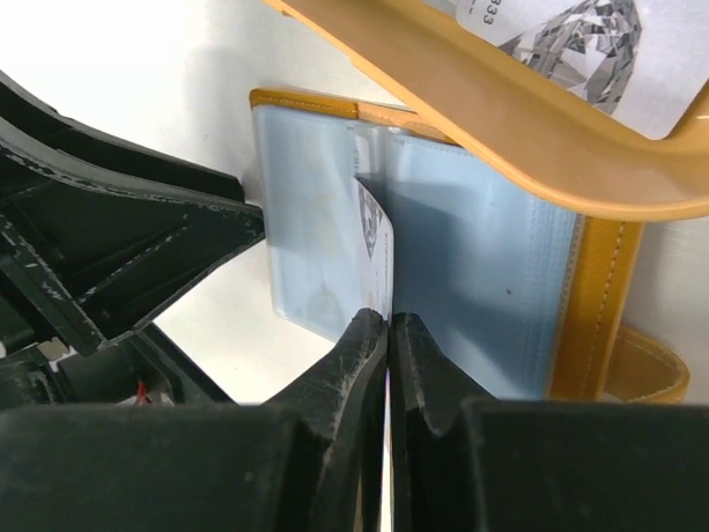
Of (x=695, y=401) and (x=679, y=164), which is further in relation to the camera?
(x=695, y=401)

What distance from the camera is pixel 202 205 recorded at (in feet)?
0.660

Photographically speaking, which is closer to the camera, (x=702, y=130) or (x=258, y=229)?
(x=702, y=130)

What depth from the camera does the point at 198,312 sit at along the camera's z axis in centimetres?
35.7

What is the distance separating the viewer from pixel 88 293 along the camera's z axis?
0.188 m

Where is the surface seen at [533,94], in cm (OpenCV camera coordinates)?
(4.2, -4.0, 11.2)

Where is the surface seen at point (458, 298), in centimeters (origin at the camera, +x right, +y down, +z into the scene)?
(3.2, 1.0, 15.0)

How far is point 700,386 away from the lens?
113mm

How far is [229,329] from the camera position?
1.062 feet

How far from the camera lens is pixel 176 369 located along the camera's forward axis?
0.441 m

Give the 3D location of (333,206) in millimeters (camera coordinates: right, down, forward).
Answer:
(-7, -22, 183)

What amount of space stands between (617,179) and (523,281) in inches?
2.03

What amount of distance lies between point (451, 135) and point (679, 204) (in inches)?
1.60

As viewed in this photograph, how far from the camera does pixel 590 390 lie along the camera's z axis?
0.128 m

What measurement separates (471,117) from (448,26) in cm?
4.5

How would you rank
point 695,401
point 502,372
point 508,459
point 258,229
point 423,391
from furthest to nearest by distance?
point 258,229, point 502,372, point 695,401, point 423,391, point 508,459

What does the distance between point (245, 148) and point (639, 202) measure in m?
0.192

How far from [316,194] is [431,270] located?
0.058 meters

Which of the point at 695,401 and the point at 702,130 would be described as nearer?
the point at 702,130

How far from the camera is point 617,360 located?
0.412ft

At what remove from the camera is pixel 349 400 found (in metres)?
0.083

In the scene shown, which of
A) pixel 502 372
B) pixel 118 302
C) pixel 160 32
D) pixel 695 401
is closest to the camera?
pixel 695 401

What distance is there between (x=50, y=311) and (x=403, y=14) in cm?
15.1
